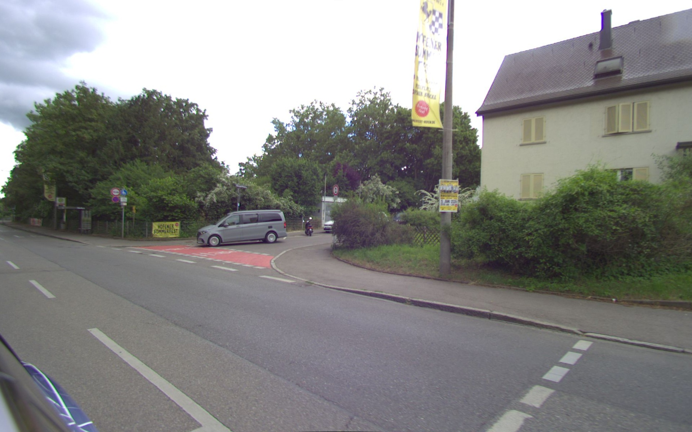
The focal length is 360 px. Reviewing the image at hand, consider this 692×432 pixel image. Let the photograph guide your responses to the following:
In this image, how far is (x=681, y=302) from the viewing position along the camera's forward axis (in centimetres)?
629

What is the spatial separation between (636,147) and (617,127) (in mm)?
1148

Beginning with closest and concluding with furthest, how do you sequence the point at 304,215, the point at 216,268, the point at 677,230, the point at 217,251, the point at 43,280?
the point at 677,230
the point at 43,280
the point at 216,268
the point at 217,251
the point at 304,215

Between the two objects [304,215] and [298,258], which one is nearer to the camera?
[298,258]

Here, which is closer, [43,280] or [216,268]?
[43,280]

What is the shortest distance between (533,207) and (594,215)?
5.47ft

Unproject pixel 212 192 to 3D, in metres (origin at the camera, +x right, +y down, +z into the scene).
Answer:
(-9.33, -1.62, 26.29)

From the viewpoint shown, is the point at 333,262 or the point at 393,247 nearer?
the point at 333,262

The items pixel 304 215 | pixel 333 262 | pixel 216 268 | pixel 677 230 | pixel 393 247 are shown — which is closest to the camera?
pixel 677 230

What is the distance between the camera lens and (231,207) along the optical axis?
85.1ft

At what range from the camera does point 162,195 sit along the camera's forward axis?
78.5 ft

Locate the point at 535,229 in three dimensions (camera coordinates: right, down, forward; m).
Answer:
(4.54, 0.34, 8.39)

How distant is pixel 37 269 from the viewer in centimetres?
1184

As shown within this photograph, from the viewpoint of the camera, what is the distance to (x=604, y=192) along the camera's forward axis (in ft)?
25.2

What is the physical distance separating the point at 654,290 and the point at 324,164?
53.9 m

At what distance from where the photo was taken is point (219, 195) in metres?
25.1

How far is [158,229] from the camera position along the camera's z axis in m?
24.5

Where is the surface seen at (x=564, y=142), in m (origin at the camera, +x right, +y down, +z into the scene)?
(11.21, -3.53, 17.97)

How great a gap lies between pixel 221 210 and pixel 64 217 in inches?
1255

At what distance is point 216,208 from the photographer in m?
25.1

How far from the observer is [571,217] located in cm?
768

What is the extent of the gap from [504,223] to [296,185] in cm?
2373

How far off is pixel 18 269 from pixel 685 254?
740 inches
